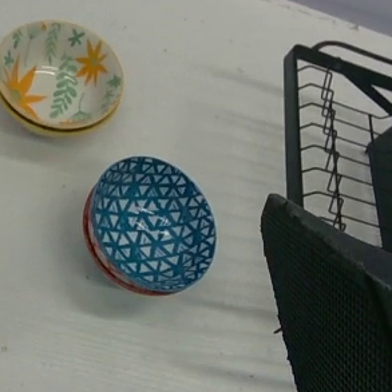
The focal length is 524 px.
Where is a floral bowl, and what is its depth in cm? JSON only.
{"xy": [59, 76], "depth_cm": 53.1}
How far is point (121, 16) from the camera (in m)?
0.630
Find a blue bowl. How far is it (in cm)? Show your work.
Position in the image: (151, 224)
Opposite edges: (150, 157), (150, 293)
Span in the image = 293 - 157 = 136 px
Actual span: about 11.8 cm
Depth = focal length * actual span / span in the image = 524 * 11.8 / 136 = 45.5 cm
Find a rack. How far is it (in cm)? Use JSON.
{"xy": [386, 154], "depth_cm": 57.9}
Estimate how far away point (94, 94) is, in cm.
52.1
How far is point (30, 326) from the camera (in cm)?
42.9
